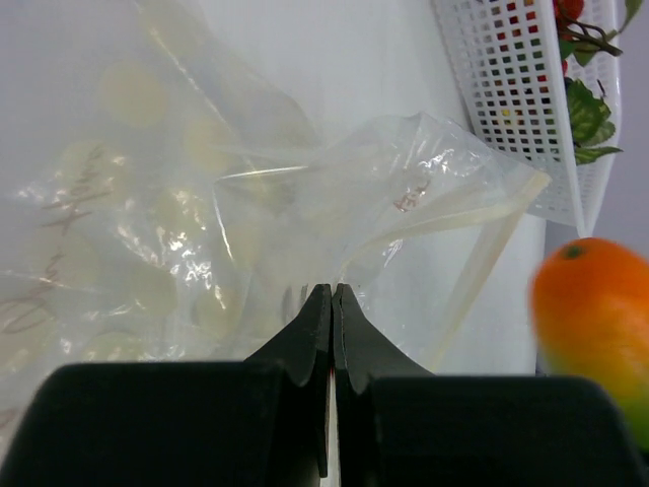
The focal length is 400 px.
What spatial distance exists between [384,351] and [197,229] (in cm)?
15.4

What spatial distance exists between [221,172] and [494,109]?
0.298 metres

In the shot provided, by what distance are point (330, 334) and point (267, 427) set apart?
6.5 centimetres

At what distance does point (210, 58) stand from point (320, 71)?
8.5 centimetres

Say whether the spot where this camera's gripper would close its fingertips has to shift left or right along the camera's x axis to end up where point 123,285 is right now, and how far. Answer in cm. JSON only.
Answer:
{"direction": "left", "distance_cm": 9.8}

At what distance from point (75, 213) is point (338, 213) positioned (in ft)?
0.548

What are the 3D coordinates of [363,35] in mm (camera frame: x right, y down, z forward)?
(26, -159, 300)

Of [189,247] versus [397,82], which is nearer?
[189,247]

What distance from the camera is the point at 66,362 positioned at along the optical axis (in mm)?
169

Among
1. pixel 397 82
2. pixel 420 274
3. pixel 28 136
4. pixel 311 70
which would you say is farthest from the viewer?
pixel 420 274

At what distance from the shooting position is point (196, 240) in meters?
0.211

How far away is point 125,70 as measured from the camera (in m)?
0.180

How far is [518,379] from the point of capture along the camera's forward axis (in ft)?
0.110

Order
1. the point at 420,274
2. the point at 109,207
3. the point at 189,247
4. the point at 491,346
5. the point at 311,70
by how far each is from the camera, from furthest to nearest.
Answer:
the point at 491,346 → the point at 420,274 → the point at 311,70 → the point at 189,247 → the point at 109,207

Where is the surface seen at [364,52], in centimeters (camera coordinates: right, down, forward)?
(2.7, -14.7, 30.2)

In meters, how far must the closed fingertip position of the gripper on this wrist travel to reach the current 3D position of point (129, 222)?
0.106

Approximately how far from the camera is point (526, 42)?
0.323 metres

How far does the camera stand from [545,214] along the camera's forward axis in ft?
1.437

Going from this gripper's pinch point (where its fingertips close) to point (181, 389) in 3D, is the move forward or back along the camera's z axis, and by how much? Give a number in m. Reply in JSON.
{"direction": "back", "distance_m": 0.116}

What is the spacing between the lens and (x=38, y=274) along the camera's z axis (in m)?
0.160

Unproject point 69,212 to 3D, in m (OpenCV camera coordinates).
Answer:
(-0.111, -0.014, 0.168)

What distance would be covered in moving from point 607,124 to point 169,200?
463 millimetres

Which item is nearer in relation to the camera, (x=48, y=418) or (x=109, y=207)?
(x=48, y=418)

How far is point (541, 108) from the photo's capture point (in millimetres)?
353

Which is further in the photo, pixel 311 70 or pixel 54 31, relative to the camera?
pixel 311 70

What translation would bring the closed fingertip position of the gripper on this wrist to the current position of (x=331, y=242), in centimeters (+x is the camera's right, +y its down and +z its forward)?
(0.0, -2.0, 13.8)

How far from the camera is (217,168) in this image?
21.8 centimetres
